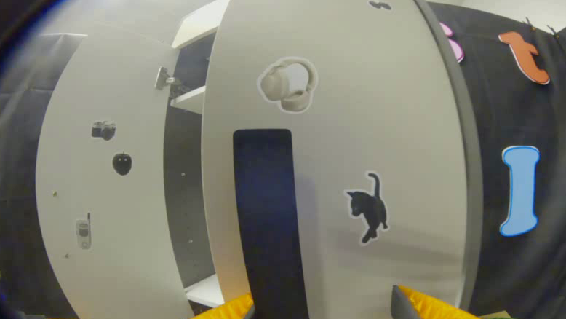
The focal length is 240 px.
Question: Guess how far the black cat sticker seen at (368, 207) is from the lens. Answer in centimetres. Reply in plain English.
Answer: The black cat sticker seen at (368, 207) lies at roughly 14.4 cm from the camera.

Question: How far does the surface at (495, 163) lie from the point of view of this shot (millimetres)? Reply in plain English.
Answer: Seen from the camera, the surface at (495, 163) lies at a depth of 431 mm.

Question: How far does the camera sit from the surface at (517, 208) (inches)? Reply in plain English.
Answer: The surface at (517, 208) appears at a camera distance of 14.8 in.

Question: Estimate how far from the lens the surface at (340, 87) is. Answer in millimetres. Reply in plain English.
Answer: The surface at (340, 87) is at a depth of 160 mm.

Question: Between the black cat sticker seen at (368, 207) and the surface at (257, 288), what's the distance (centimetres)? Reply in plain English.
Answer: A string stretched from the black cat sticker seen at (368, 207) to the surface at (257, 288) would measure 9.3 cm.

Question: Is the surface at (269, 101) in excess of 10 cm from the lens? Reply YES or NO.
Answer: YES

